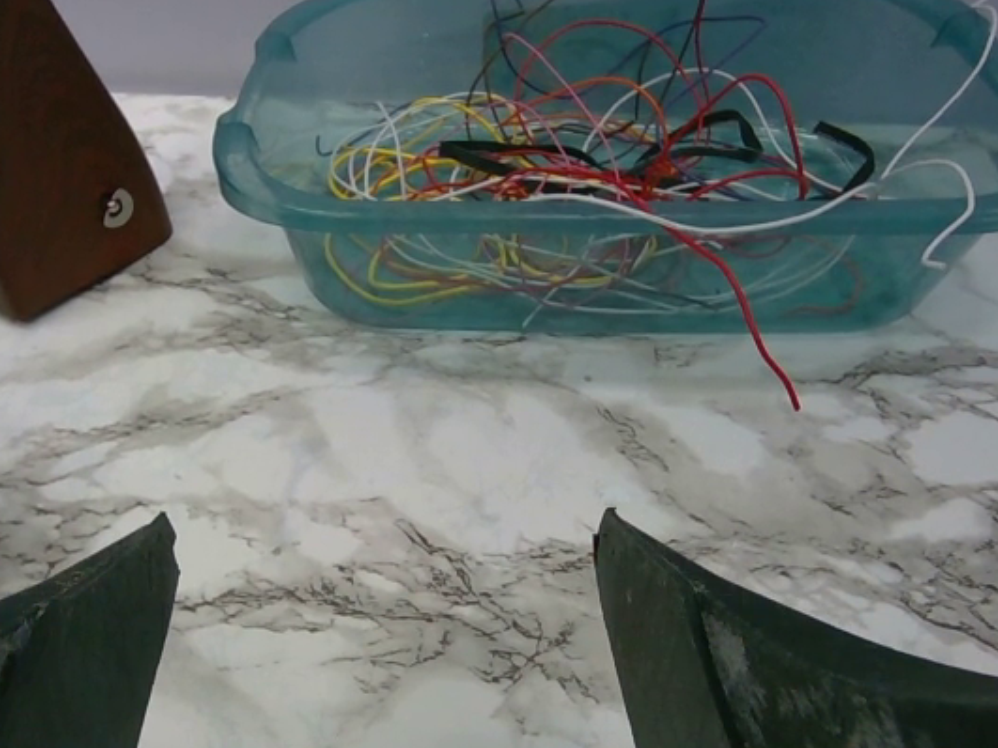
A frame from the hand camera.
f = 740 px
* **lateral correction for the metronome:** Left 17 centimeters.
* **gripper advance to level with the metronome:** 24 centimeters.
